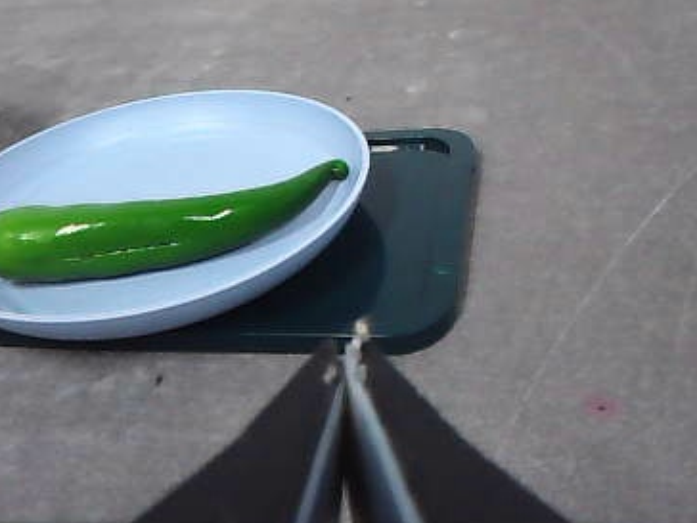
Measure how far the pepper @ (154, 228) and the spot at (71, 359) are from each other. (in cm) approx. 6.1 centimeters
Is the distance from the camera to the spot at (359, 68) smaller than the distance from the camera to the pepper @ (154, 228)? nope
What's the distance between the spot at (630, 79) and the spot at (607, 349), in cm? approx. 22.4 centimeters
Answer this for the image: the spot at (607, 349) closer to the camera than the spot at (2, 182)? yep
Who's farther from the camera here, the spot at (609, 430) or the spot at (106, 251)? the spot at (106, 251)
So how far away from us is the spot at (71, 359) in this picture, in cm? approx. 34.5 centimeters
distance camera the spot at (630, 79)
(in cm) approx. 47.8 centimeters
